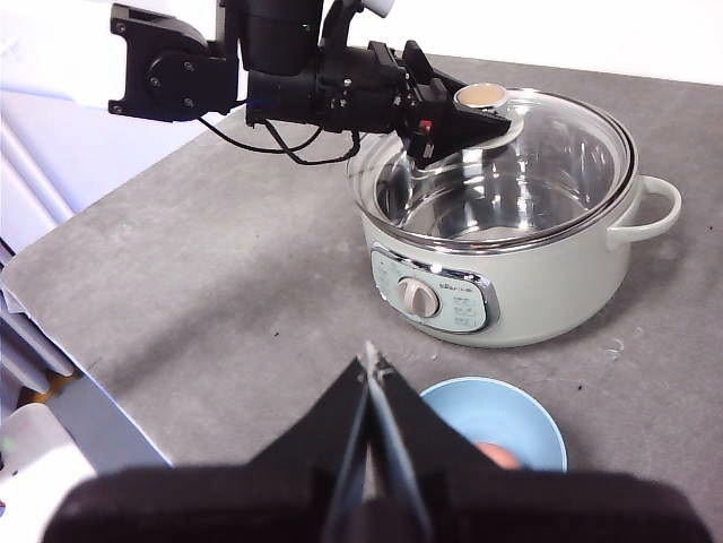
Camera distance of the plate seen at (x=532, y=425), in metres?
The depth is 0.375 m.
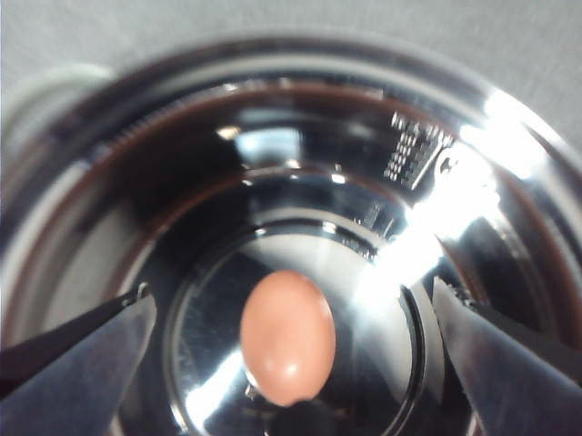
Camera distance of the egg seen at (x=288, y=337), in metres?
The depth is 0.169 m.
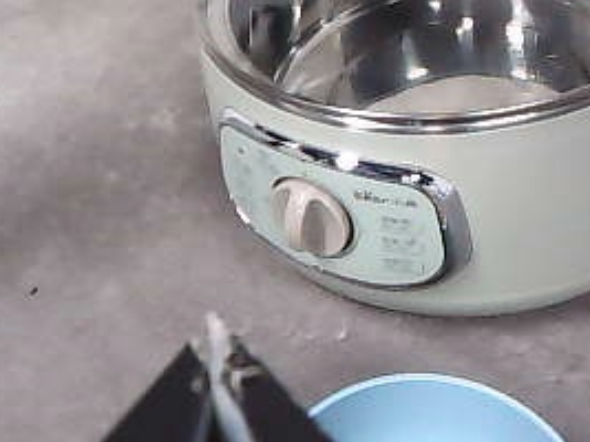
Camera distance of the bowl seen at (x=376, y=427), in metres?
The depth is 0.409 m.
